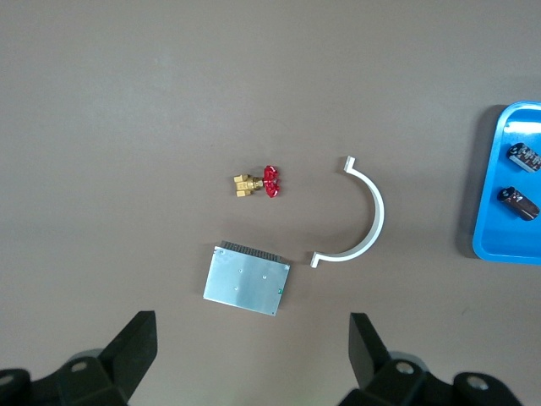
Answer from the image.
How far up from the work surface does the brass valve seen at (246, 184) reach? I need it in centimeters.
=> ~4.6 cm.
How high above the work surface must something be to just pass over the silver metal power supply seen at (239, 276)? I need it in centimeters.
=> ~3.8 cm.
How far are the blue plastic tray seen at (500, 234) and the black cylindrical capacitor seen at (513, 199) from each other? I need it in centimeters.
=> ~7.3 cm.
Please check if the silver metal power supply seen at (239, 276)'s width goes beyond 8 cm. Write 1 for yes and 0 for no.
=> 1
